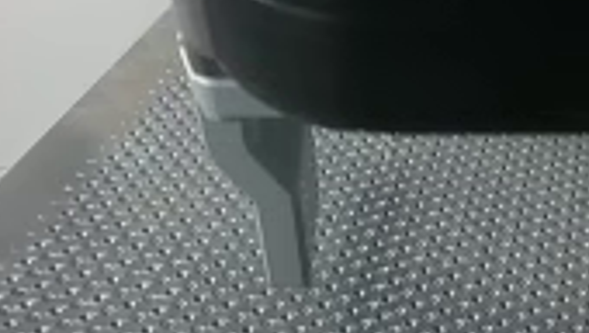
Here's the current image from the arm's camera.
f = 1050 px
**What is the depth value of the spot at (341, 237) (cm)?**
It's about 77.9 centimetres away.

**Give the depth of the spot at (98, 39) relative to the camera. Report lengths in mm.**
Estimated at 1780 millimetres.

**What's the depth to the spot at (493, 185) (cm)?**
The depth is 84.7 centimetres.

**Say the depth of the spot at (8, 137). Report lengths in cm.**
About 195.6 centimetres.

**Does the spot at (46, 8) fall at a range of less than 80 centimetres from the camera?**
no

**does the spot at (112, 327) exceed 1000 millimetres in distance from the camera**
no

